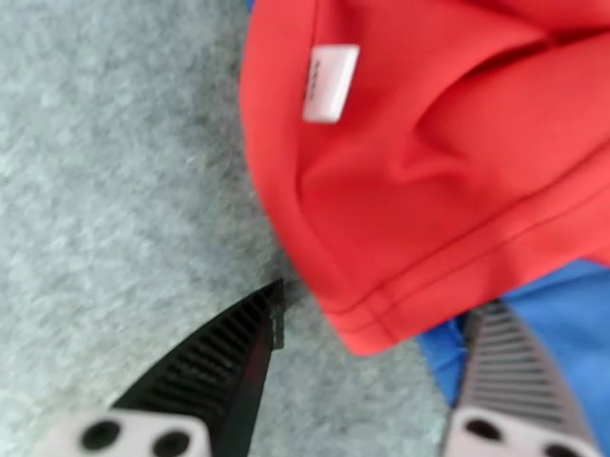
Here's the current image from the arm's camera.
width across the white label seen at column 331, row 83 = 1.1 centimetres
physical length of the white label seen at column 331, row 83 = 1.8 centimetres
3D distance between the white label seen at column 331, row 83 and the red shirt seen at column 429, row 142 = 2.8 centimetres
